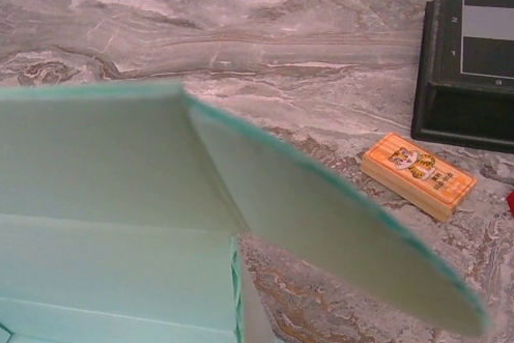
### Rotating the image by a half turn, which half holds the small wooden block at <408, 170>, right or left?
Left.

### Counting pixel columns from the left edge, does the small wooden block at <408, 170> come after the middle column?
Yes.

